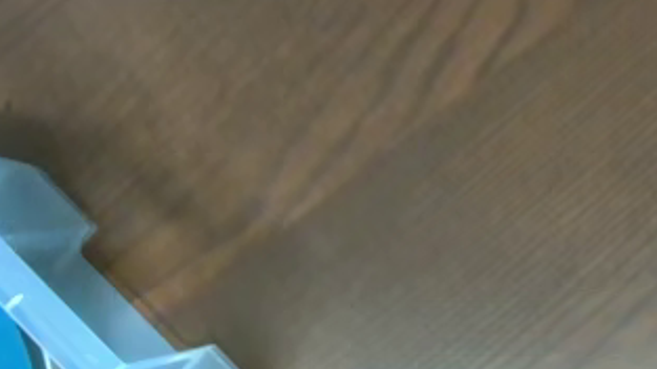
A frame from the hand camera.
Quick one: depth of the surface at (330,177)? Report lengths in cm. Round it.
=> 40 centimetres
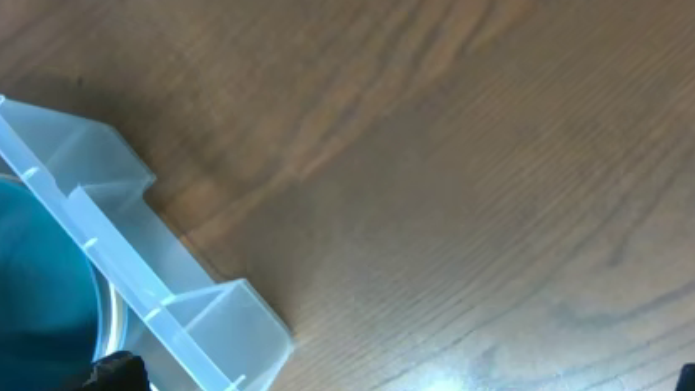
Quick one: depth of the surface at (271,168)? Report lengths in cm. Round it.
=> 41 centimetres
